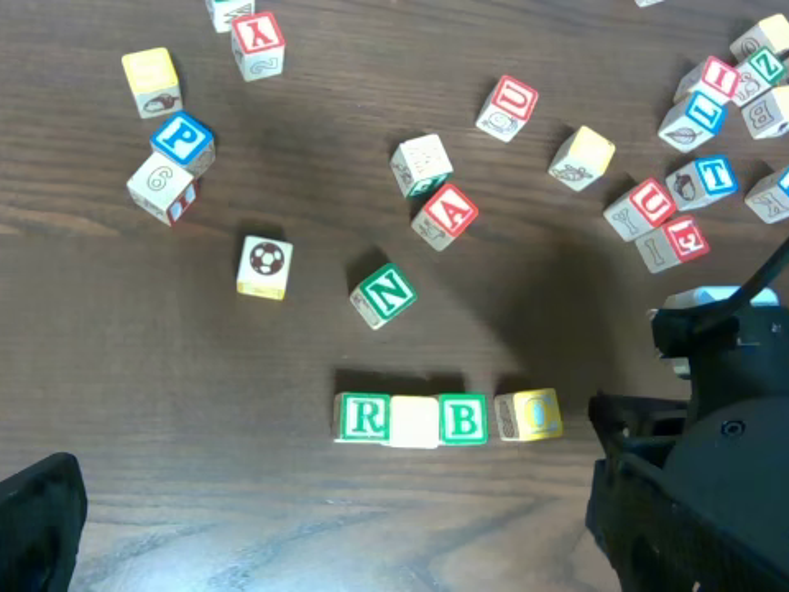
If a tag for the gripper must sit beside it facing the blue-bordered cube near [181, 140], should it go on the gripper's right or left side?
A: left
B: right
-> A
If fog creeps into the image from the top edge, which of the blue-bordered cube near [181, 140] or the pale block near [258, 43] is swallowed first?
A: the pale block
B: the blue-bordered cube
-> A
